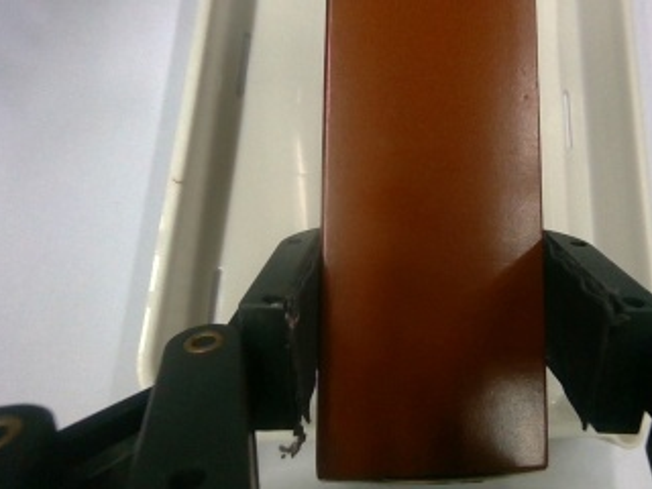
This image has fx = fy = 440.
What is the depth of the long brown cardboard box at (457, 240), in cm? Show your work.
True size ~ 4.0 cm
Endpoints: (324, 240), (540, 240)
Apparent size = 540 - 324 = 216 px
Distance = focal length * true size / apparent size = 440 * 4.0 / 216 = 8.1 cm
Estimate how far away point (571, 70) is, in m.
0.250
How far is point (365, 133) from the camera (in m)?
0.081
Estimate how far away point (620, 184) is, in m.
0.214
